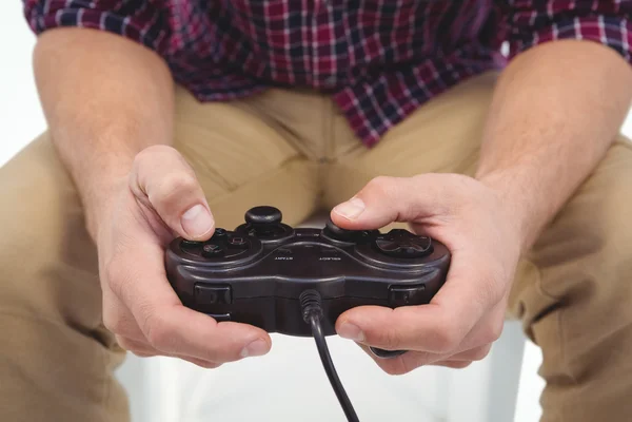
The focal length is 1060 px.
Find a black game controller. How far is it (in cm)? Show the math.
Location: (301, 266)
Endpoints: (166, 272), (447, 270)
Apparent span = √((447 - 166)² + (272 - 270)²) = 281 px
Actual span ≈ 15.0 cm
Depth = focal length × actual span / apparent span = 1060 × 15.0 / 281 = 56.6 cm
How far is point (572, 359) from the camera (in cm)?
67.0
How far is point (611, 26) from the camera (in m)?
0.795
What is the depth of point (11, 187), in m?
0.697
